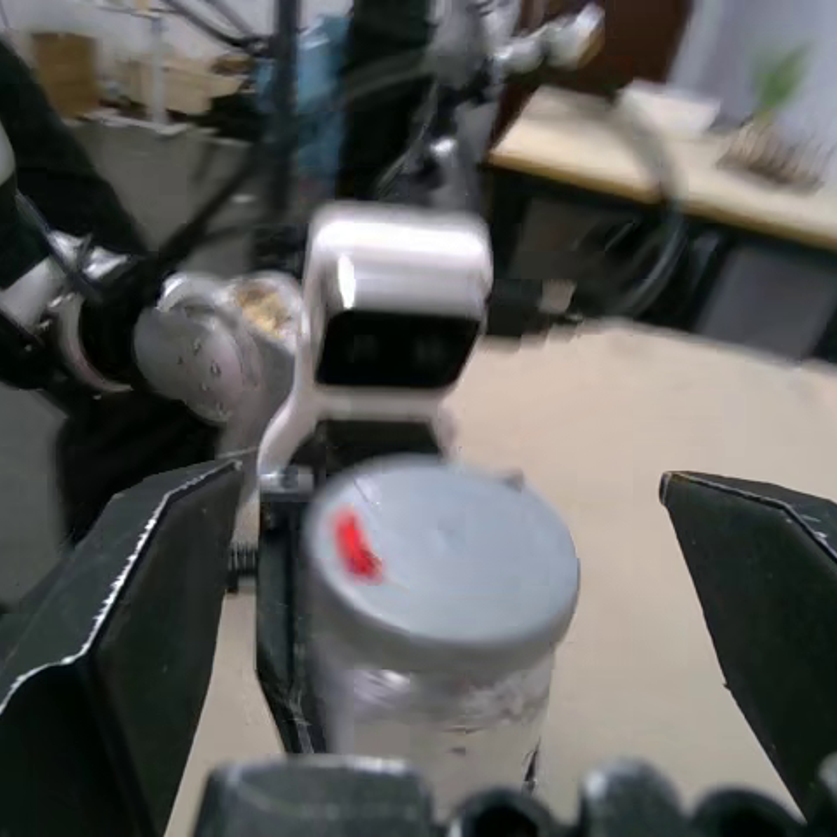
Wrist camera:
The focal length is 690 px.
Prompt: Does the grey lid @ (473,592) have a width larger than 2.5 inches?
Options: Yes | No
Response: No

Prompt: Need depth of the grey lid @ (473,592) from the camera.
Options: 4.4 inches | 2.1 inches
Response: 4.4 inches

